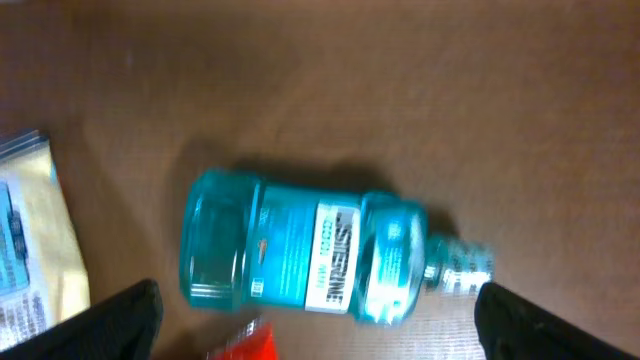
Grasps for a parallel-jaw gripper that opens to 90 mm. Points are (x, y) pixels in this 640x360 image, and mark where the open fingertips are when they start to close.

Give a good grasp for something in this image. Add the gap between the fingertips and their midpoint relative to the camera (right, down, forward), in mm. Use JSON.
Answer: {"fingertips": [[332, 320], [344, 176]], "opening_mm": 90, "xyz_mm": [13, 43, 200]}

